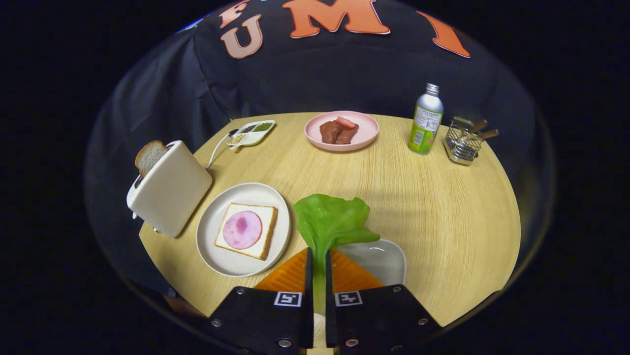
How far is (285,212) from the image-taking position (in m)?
0.259

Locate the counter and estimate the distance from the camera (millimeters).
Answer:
[433,196], 256 millimeters

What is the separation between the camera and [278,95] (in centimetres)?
67.9

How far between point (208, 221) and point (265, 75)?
76.6 cm

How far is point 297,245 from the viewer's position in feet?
0.784

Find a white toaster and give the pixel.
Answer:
[170, 190]

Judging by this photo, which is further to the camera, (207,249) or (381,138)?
(381,138)

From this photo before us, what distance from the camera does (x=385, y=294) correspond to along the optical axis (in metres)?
0.061

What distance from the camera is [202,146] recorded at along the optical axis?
56.9 centimetres

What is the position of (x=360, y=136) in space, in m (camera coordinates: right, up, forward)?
(0.105, 0.144, 0.402)

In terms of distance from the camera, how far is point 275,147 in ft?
1.436

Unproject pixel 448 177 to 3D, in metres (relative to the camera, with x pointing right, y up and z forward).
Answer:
(0.284, 0.017, 0.275)

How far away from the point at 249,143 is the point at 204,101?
76.3 cm

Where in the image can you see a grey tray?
(381, 259)

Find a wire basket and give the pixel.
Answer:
(462,143)

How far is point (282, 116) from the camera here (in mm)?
581

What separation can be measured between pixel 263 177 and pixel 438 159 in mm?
427

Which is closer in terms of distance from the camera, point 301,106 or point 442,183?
point 442,183

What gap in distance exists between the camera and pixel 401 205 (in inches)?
10.24

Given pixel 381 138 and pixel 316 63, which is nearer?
pixel 381 138

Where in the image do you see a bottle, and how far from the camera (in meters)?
[426,120], 0.251 meters

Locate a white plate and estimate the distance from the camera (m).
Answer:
(216,248), 0.233 m

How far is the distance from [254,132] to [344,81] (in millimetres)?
409
